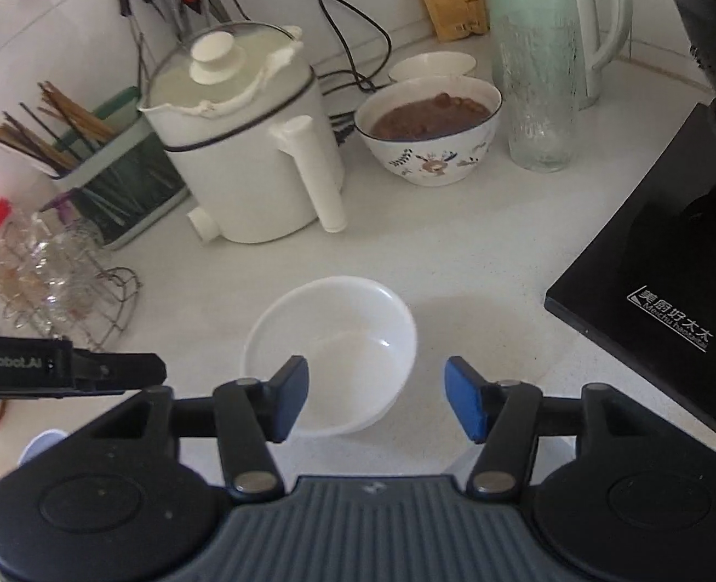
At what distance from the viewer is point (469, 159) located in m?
0.358

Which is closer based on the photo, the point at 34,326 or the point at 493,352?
the point at 493,352

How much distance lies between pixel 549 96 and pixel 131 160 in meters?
0.507

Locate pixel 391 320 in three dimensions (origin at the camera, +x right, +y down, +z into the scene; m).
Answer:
(0.023, 0.020, 0.275)

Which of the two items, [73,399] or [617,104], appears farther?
[617,104]

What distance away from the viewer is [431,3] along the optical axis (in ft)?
2.069

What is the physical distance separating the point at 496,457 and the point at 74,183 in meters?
0.550

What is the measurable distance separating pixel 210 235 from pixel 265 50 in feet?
0.666

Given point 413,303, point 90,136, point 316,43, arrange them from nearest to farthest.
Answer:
1. point 413,303
2. point 90,136
3. point 316,43

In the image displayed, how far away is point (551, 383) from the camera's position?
0.805ft

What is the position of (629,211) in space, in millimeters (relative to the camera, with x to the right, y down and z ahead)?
(245, -68, 301)

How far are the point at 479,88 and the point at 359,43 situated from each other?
0.378 meters

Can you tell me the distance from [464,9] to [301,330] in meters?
0.730

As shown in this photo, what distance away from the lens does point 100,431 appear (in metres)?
0.069

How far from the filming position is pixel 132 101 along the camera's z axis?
0.456 m

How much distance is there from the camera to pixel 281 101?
1.047ft

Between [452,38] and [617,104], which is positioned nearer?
[617,104]

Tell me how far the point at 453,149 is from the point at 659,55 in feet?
1.619

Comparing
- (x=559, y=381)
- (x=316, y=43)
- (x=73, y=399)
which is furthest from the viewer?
(x=316, y=43)

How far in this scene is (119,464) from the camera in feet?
0.183

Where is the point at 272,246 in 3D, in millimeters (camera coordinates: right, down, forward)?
(-89, -46, 412)

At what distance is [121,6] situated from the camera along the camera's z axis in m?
0.367

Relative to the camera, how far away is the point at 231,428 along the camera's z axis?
7.5cm
